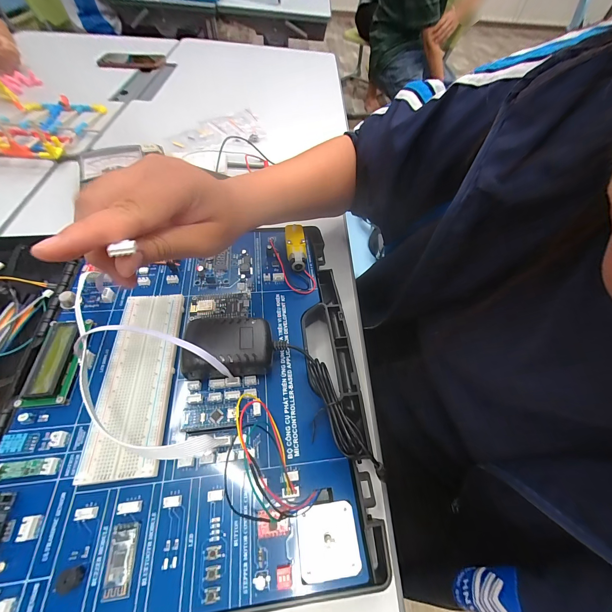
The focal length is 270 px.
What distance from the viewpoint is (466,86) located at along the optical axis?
207 millimetres

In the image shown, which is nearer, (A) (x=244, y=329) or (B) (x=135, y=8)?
(A) (x=244, y=329)

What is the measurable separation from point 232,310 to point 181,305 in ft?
0.180

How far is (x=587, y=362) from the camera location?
0.161 metres

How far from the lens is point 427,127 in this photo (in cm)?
22.9

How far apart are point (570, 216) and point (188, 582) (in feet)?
1.060

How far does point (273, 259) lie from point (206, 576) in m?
0.282

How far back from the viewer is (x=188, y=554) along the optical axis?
188mm

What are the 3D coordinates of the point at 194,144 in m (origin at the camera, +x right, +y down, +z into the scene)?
(-0.213, -0.309, 0.523)

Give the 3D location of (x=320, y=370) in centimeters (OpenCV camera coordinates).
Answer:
(1.3, 6.0, 25.6)

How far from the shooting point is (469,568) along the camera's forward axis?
0.692 ft

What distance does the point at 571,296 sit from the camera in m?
0.162

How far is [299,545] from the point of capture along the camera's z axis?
0.196 metres

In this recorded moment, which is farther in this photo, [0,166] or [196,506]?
[0,166]

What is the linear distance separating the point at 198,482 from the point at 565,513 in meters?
0.234

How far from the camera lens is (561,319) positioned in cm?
16.9

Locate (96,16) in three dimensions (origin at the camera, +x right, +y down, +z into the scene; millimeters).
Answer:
(-921, -1273, 1202)

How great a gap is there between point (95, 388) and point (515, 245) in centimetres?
34.0

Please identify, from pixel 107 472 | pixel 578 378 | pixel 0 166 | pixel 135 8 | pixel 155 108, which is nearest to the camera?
pixel 578 378

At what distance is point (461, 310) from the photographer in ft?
0.731

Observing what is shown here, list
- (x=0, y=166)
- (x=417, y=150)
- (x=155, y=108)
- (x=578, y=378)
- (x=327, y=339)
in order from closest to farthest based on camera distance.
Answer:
(x=578, y=378), (x=417, y=150), (x=327, y=339), (x=0, y=166), (x=155, y=108)

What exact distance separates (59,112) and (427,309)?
746 mm

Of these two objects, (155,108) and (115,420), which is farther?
(155,108)
